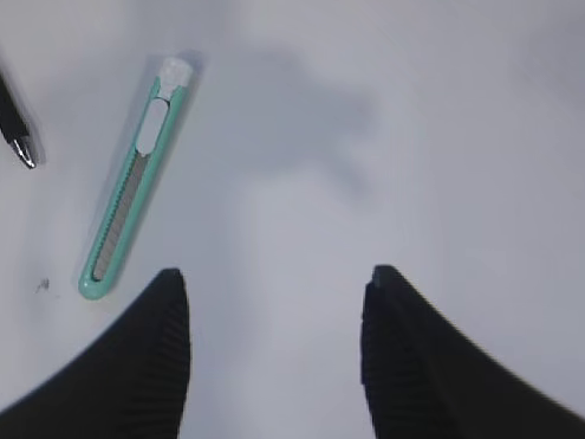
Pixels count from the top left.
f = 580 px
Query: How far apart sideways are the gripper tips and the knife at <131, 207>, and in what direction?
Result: Left: 6.8 centimeters
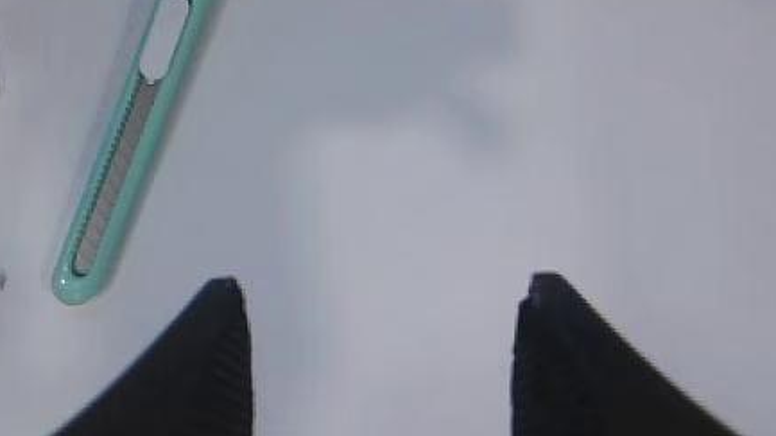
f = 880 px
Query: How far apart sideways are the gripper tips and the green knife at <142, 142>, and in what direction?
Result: Left: 7.4 centimeters
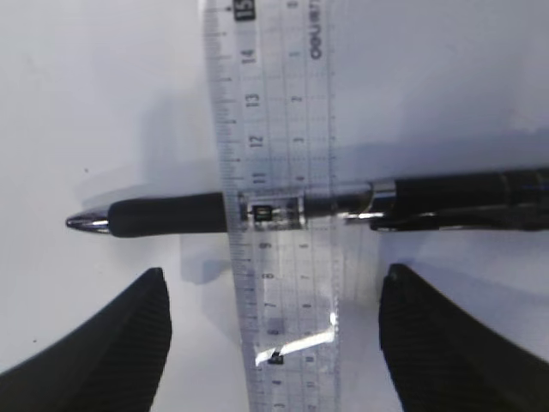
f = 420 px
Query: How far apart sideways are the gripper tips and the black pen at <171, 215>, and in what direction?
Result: Left: 2.8 centimeters
